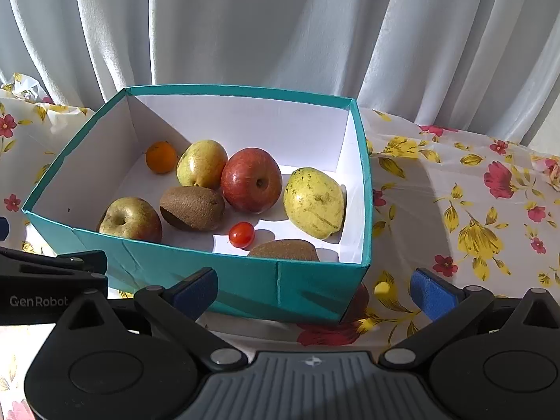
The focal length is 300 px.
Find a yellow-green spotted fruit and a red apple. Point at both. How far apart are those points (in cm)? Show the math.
Yellow-green spotted fruit: at (312, 196), depth: about 27.9 cm
Red apple: at (250, 177), depth: about 29.0 cm
Difference in the image plane: about 6.4 cm
Depth difference = 29.0 - 27.9 = 1.1 cm
Straight-line distance = sqrt(difference in the image plane^2 + depth difference^2) = sqrt(6.4^2 + 1.1^2) = 6.5 cm
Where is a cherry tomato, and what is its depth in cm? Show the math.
Position in the image: (242, 234)
Edges: (233, 226), (250, 243)
Apparent size = sqrt((250 - 233)^2 + (243 - 226)^2) = 24 px
Physical size: about 2.4 cm
Depth = focal length * physical size / apparent size = 300 * 2.4 / 24 = 30.0 cm
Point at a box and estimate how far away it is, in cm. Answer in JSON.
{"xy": [303, 130], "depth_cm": 33.9}
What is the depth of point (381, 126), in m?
0.443
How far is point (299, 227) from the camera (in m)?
0.299
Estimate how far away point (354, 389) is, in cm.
4.7
